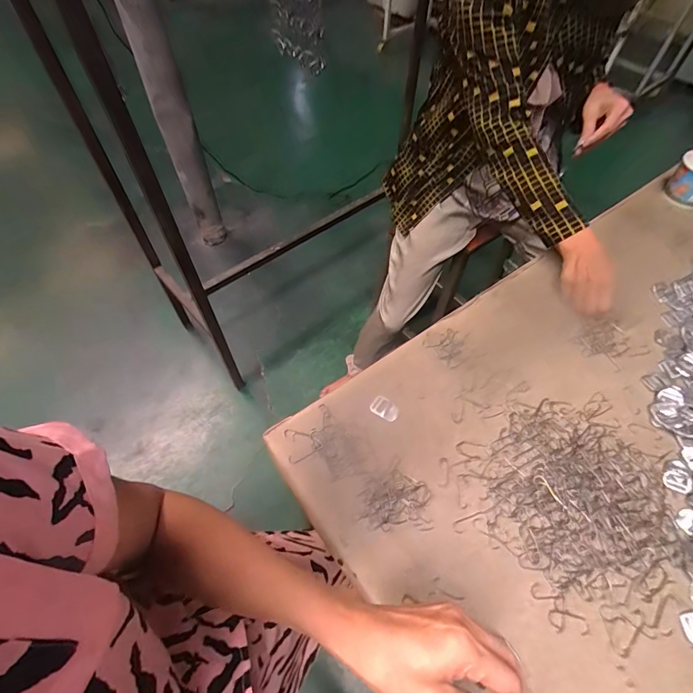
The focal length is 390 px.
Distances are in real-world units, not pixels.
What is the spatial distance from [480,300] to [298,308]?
1040 millimetres

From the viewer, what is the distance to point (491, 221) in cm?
92.8

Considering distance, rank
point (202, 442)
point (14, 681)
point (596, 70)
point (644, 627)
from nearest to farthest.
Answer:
1. point (14, 681)
2. point (644, 627)
3. point (596, 70)
4. point (202, 442)

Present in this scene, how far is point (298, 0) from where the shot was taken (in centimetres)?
100.1

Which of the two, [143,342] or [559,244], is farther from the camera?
[143,342]

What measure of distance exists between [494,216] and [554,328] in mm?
397

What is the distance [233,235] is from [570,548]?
1.745 meters

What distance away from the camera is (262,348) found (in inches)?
60.41

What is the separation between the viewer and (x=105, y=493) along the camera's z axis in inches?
10.41

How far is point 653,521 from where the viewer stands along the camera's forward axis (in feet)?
1.513

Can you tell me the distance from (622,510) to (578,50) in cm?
81.2

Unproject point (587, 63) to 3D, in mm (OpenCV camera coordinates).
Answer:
(481, -565, 774)

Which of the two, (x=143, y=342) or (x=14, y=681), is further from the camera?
(x=143, y=342)

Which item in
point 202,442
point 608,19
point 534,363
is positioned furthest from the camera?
point 202,442

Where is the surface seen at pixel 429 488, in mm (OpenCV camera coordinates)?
(101, 174, 476)

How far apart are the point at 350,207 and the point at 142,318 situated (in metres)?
0.968

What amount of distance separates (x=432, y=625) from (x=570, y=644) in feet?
0.802

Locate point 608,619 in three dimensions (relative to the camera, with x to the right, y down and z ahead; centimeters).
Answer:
(27.7, 28.8, 40.9)

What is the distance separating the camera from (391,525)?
452 mm

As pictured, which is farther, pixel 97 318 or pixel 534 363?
pixel 97 318

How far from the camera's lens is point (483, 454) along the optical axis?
1.650 feet

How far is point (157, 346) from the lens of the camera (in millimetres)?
1618
